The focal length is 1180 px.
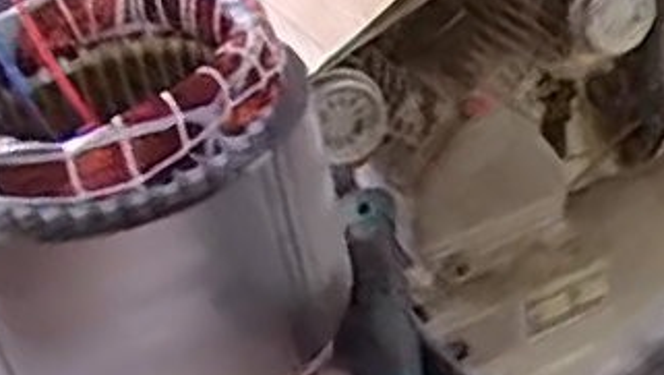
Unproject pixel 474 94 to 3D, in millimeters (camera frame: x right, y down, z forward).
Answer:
(131, -85, 1078)

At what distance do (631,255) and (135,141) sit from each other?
0.87m

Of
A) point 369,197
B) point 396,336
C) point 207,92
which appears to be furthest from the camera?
point 369,197

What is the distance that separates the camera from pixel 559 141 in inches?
53.90

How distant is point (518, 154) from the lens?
112.8 centimetres

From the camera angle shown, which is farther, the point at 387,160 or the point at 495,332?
the point at 495,332

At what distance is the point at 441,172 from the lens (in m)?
1.07

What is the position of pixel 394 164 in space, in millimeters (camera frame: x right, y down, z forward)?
(53, -20, 1018)

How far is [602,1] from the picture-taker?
100.4 cm

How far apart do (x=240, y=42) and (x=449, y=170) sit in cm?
64.0

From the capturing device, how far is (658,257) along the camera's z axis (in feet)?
3.99

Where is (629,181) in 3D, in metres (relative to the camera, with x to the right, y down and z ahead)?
(0.311, -0.006, 1.216)

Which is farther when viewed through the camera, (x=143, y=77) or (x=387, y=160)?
(x=387, y=160)

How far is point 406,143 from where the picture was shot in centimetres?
102.5

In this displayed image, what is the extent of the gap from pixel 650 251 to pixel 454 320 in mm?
244

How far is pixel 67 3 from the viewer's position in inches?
19.65

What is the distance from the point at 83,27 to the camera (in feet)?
1.70

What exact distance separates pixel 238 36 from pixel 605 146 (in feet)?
3.31

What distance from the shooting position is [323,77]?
89.5 cm

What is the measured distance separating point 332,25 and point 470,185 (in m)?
0.20

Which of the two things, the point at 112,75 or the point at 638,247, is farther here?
the point at 638,247

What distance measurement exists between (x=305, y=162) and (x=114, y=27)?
11.7 cm

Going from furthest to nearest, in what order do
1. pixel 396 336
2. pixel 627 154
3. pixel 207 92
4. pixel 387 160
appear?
pixel 627 154, pixel 387 160, pixel 396 336, pixel 207 92
